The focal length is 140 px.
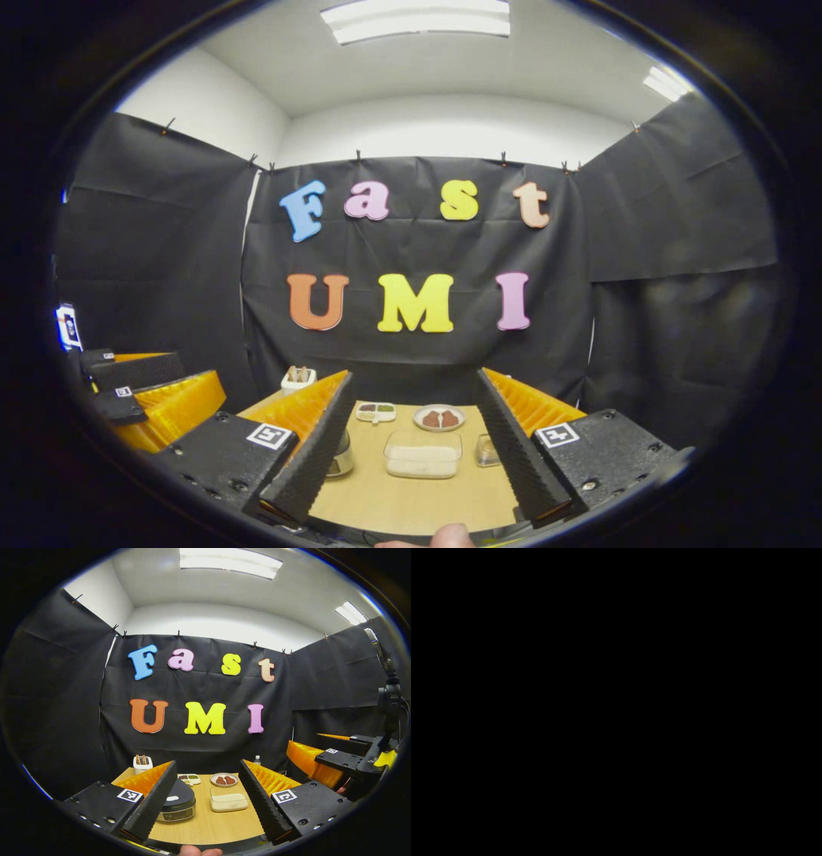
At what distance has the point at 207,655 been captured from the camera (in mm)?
1244

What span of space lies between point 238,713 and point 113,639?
148.3 centimetres

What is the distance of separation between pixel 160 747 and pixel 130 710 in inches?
17.44

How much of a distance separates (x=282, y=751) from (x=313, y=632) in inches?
102.32

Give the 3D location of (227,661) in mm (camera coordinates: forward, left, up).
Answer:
(1243, -203, 435)

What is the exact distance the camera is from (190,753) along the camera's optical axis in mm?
1086

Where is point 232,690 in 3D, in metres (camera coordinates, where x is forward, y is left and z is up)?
(1.207, -0.244, 0.112)

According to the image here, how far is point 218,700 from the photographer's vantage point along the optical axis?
118.9 centimetres

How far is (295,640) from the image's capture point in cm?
161.1

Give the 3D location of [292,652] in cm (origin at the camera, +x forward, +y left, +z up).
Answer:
(119.6, -94.6, 62.8)

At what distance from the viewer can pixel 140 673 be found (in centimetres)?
111.6

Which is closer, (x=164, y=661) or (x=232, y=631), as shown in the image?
(x=164, y=661)

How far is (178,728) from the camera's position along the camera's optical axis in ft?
3.662

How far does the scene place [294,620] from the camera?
5.682 feet

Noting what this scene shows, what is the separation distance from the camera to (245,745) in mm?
1097

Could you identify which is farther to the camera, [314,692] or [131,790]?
[314,692]

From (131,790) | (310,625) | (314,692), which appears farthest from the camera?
(310,625)

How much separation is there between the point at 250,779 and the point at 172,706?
3.541 feet

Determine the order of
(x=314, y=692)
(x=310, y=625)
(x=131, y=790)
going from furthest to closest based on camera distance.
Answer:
(x=310, y=625) → (x=314, y=692) → (x=131, y=790)

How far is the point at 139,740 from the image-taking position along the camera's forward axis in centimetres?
103.6

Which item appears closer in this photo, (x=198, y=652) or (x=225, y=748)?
(x=225, y=748)

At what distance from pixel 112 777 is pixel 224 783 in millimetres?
1070

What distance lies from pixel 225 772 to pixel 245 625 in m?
2.191
